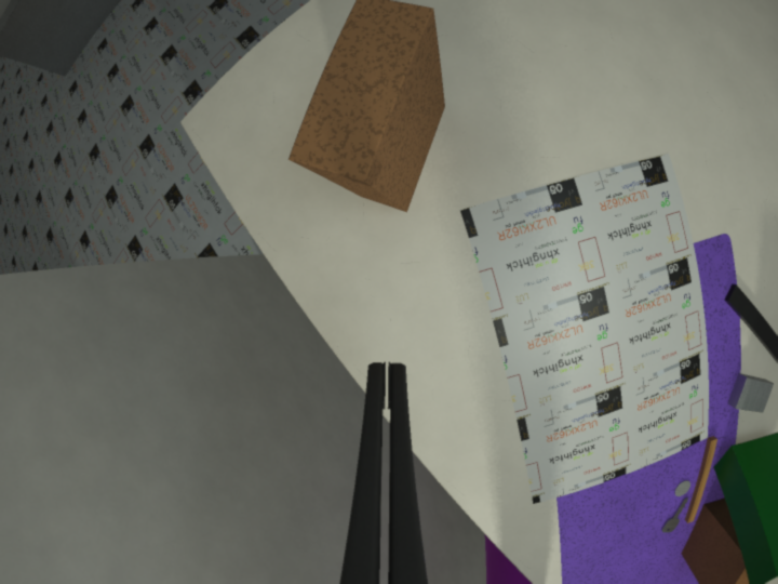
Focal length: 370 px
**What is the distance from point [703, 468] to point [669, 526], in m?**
0.086

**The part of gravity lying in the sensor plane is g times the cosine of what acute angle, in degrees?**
78

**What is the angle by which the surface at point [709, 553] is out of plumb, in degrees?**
0

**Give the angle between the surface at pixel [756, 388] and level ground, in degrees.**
0

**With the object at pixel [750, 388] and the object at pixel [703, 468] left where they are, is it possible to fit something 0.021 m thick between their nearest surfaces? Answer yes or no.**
Yes.

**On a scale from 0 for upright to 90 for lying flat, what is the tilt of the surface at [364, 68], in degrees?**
90

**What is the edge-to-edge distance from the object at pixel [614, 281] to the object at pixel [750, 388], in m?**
0.028

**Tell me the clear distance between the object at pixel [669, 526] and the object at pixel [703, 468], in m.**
0.008

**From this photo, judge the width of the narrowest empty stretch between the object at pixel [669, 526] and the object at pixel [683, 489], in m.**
0.008

